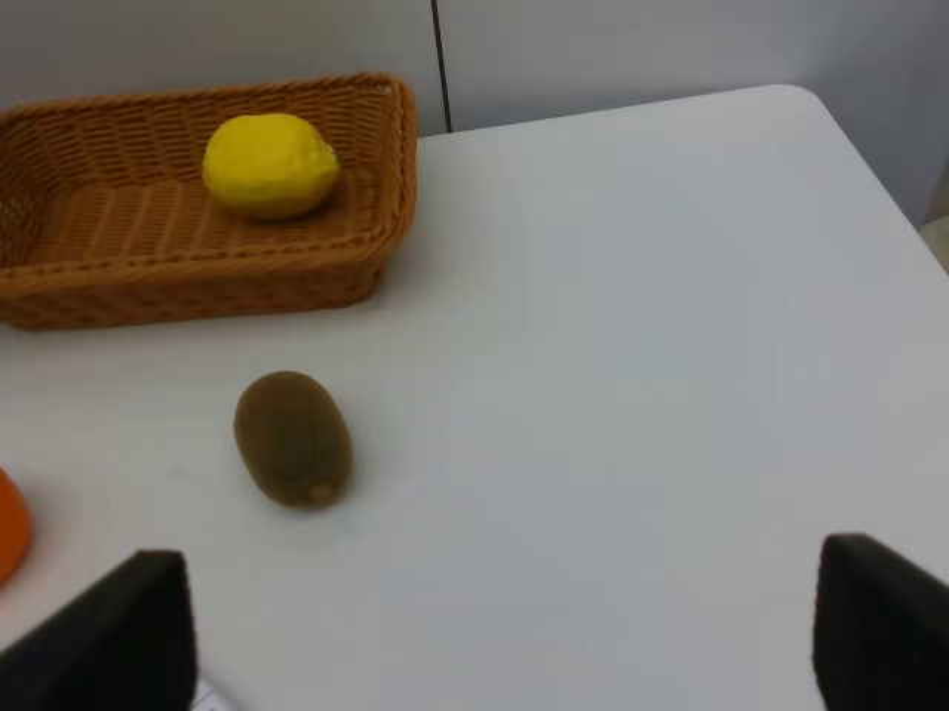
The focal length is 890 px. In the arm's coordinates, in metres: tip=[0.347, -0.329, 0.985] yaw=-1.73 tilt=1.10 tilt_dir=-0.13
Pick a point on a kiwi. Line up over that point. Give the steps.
Kiwi: pixel (294, 437)
Going straight down, the gripper lands: below the image
Gap right in the image: about -0.106 m
Gap up in the image: about 0.199 m
Image right, in the arm's axes = (cos(yaw), sin(yaw)) = (cos(-1.73), sin(-1.73)) = (-0.159, -0.987)
Image up, in the arm's axes = (-sin(yaw), cos(yaw)) = (0.987, -0.159)
Move = gap right * image right + gap up * image up = -0.106 * (-0.159, -0.987) + 0.199 * (0.987, -0.159) = (0.213, 0.073) m
Goal = tip + move = (0.347, -0.329) + (0.213, 0.073) = (0.560, -0.256) m
Distance to move = sqrt(0.213^2 + 0.073^2) = 0.225 m
Already lined up (within 0.02 m)? 0.225 >= 0.02, so no
